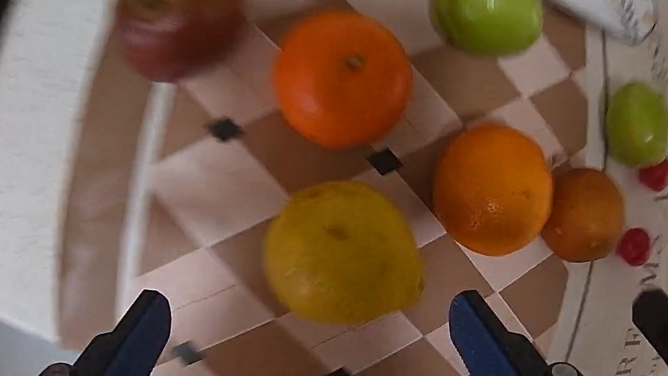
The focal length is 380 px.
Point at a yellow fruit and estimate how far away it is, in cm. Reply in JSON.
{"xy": [341, 256], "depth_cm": 15.1}
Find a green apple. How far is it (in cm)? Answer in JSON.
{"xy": [489, 13], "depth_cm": 16.8}
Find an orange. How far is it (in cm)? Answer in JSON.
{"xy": [492, 189], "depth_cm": 17.0}
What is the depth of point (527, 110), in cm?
22.3
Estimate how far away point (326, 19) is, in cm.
17.4
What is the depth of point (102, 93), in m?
0.200
